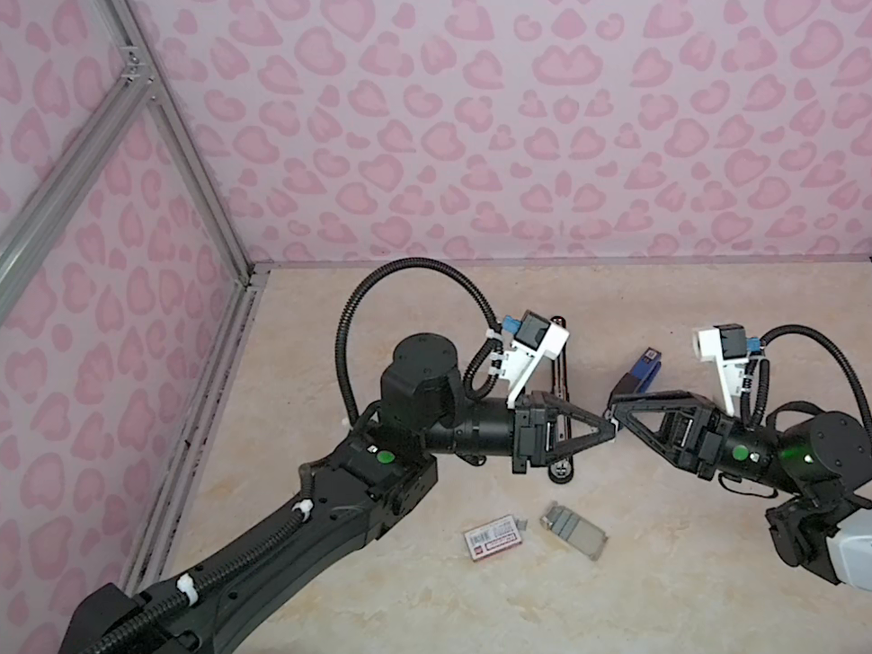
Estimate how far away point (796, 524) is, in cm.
63.8
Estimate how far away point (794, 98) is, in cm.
102.4
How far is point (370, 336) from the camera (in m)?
1.128
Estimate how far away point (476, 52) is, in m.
0.964
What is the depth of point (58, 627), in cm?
79.4
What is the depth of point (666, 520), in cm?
92.0
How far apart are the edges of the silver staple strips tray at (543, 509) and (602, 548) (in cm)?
9.4
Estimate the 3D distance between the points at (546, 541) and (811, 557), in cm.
36.7
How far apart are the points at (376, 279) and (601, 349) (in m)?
0.574
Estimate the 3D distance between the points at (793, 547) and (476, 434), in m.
0.318
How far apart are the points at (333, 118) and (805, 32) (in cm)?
70.4
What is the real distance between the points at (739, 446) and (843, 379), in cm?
15.3
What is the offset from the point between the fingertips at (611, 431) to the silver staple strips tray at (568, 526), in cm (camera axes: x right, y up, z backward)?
-2.8, -17.1, -24.9
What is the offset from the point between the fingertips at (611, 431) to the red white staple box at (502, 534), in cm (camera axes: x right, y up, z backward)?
-11.7, -17.4, -23.0
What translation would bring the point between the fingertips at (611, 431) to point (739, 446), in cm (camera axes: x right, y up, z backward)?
12.1, -1.2, 1.5
